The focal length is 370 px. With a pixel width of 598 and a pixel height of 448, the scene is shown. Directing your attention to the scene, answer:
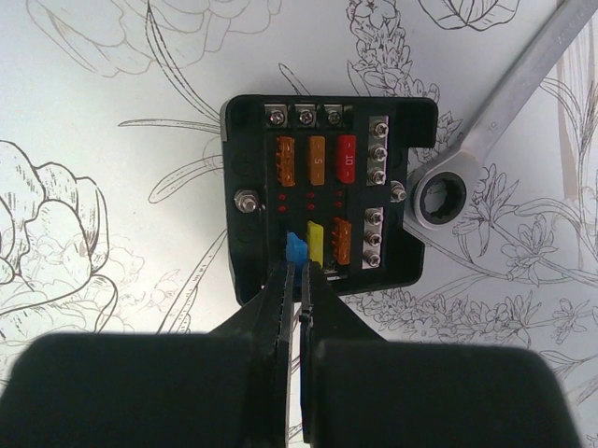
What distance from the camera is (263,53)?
0.519 feet

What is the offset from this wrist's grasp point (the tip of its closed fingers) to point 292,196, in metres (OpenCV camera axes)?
(0.002, -0.030, 0.002)

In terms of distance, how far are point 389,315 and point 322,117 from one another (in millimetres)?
129

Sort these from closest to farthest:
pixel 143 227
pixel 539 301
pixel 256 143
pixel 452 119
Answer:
pixel 256 143
pixel 143 227
pixel 452 119
pixel 539 301

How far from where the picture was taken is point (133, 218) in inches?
6.39

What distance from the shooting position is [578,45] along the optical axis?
0.203 meters

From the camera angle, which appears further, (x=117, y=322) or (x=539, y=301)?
(x=539, y=301)

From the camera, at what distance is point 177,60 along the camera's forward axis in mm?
150

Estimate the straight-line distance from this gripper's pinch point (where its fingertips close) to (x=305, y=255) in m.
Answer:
0.010

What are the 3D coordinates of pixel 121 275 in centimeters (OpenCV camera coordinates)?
(-8.3, 2.3, 16.8)

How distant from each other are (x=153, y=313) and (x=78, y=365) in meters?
0.158

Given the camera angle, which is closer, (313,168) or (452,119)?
(313,168)

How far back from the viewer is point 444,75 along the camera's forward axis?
0.607ft

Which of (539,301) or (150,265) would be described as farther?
(539,301)

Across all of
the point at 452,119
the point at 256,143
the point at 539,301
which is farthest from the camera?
the point at 539,301

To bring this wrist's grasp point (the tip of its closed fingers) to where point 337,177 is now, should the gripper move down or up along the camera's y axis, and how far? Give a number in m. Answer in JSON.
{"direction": "up", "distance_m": 0.038}

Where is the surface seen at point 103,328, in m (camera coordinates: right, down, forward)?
(-0.094, 0.048, 0.172)

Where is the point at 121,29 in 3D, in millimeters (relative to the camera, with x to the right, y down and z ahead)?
(-70, -77, 141)

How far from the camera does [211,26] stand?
0.491 ft

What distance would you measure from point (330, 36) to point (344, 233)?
0.089m

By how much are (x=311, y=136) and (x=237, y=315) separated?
81mm

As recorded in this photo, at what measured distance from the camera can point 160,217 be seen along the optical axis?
0.542 feet

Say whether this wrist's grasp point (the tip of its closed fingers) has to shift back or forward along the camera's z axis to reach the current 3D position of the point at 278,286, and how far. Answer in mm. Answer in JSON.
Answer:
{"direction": "back", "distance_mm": 37}

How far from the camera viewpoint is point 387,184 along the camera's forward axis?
0.537 ft

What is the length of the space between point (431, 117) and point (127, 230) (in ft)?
0.461

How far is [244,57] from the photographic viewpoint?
0.513 ft
